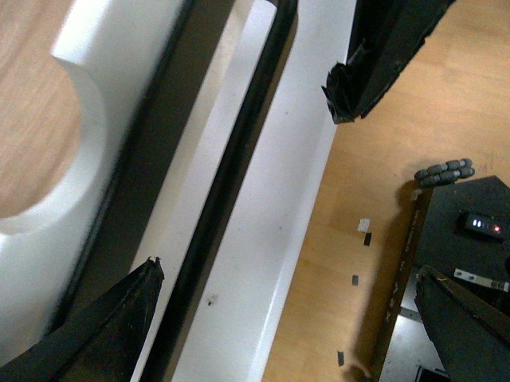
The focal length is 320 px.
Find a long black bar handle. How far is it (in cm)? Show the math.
Location: (251, 103)
Edge pixels: (210, 187), (237, 197)
Span in pixels = sqrt((237 - 210)**2 + (197 - 187)**2) = 29 px
Actual span ~ 1.0 cm
Distance from the camera = focal length * actual span / span in pixels = 320 * 1.0 / 29 = 11.0 cm
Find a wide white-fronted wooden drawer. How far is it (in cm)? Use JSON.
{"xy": [272, 224], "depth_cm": 25.9}
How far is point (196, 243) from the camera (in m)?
0.104
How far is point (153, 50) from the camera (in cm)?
8.8
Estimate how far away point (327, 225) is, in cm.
97.7
